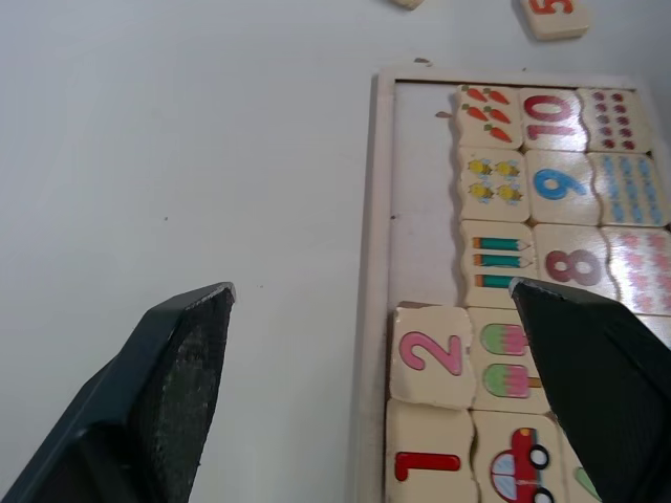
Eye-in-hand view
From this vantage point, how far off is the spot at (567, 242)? 6.3 in
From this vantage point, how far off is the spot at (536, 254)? 6.3 in
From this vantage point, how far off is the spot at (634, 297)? 5.9 in
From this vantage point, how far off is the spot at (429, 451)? 5.2 in
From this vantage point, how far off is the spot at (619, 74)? 7.9 in
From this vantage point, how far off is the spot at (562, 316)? 3.2 in
